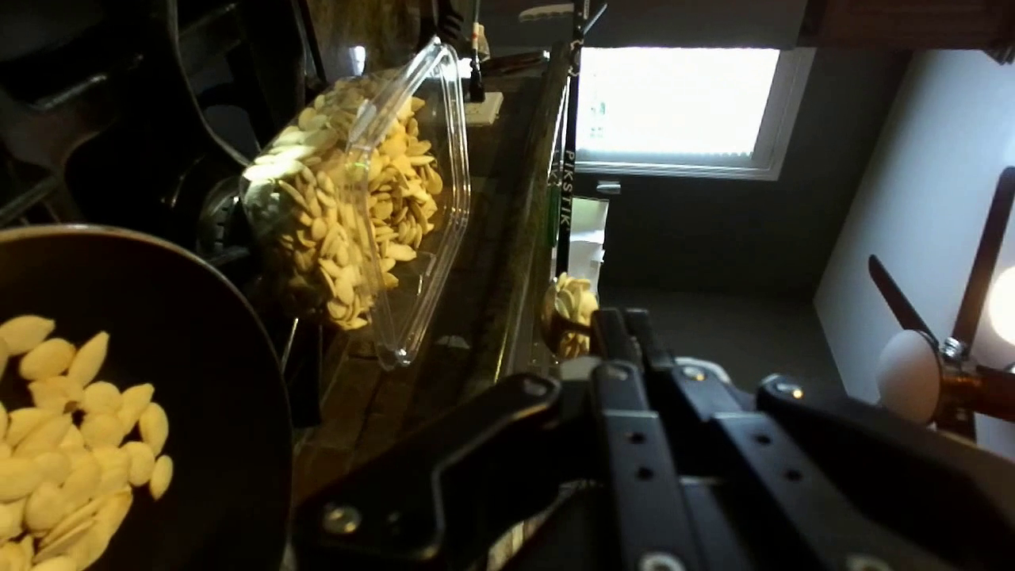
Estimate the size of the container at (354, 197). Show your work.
Actual size ~ 15.6 cm
Opposite edges: (309, 316), (411, 61)
Size in the image = sqrt((411 - 309)**2 + (316 - 61)**2) = 275 px
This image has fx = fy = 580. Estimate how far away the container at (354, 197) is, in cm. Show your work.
Depth = focal length * actual size / size in the image = 580 * 15.6 / 275 = 32.9 cm
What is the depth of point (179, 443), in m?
0.23
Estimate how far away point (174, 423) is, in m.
0.23
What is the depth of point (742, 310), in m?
3.52
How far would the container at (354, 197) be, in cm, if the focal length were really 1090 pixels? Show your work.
Depth = focal length * actual size / size in the image = 1090 * 15.6 / 275 = 61.8 cm
